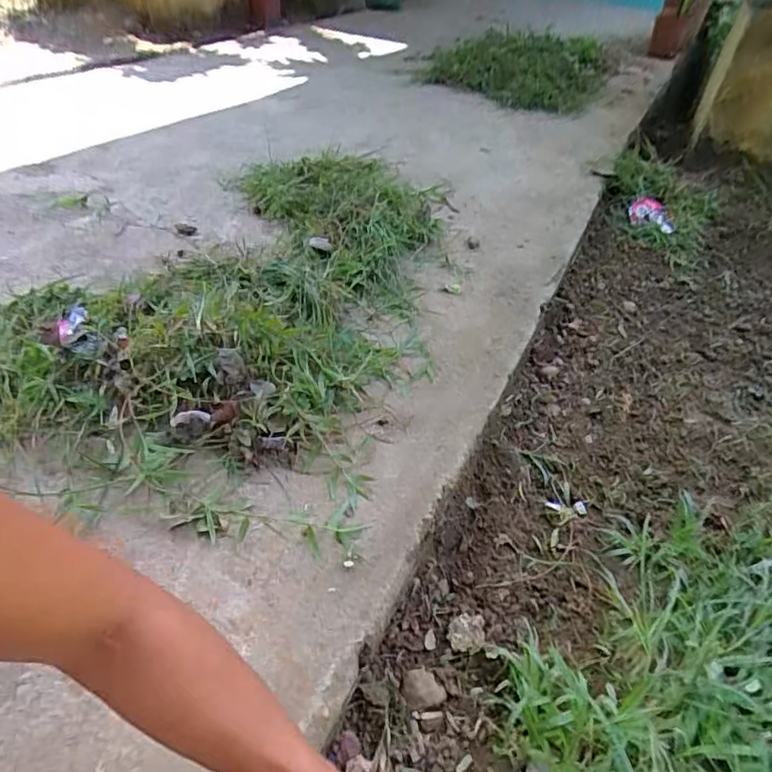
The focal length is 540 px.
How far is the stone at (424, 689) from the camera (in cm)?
56.1
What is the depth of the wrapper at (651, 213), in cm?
150.9
